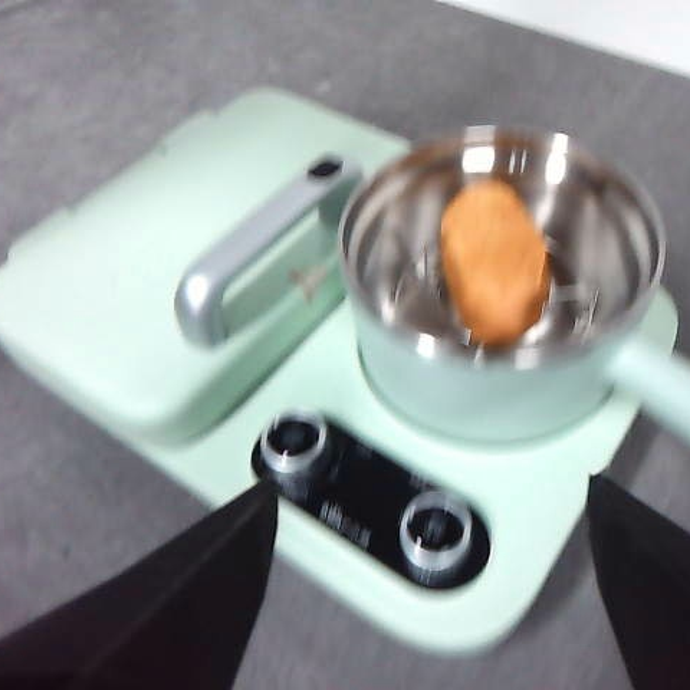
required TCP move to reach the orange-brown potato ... Right by 1.2 inches, up by 0.1 inches, forward by 8.0 inches.
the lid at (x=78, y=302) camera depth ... 14.2 inches.
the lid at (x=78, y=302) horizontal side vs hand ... Left.
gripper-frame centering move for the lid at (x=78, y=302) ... Left by 7.7 inches, down by 1.5 inches.
